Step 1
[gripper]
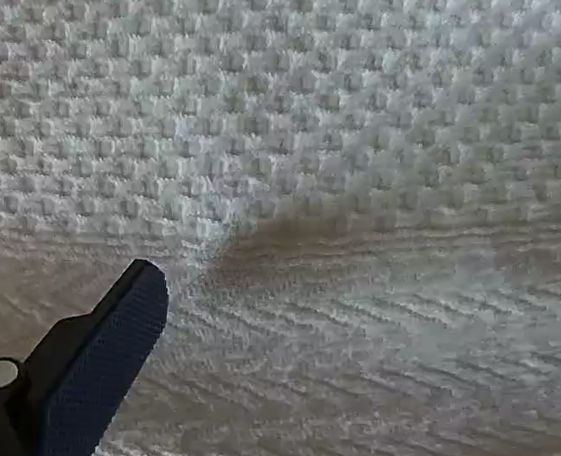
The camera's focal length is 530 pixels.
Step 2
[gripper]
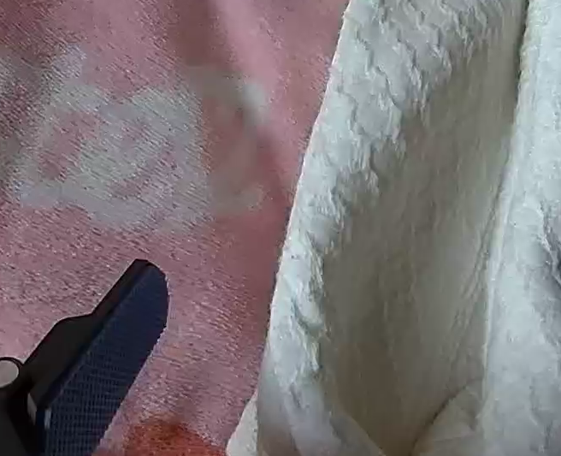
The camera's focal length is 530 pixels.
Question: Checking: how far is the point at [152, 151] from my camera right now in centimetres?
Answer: 13.9 centimetres

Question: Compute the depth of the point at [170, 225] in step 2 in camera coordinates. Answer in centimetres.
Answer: 13.9 centimetres

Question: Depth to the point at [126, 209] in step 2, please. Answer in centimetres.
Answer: 13.7 centimetres

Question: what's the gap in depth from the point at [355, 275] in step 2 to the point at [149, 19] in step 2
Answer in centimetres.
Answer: 4.0 centimetres

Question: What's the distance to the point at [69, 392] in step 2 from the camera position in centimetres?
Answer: 7.8 centimetres

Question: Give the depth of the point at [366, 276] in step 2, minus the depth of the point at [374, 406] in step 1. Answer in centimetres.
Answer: -2.0 centimetres

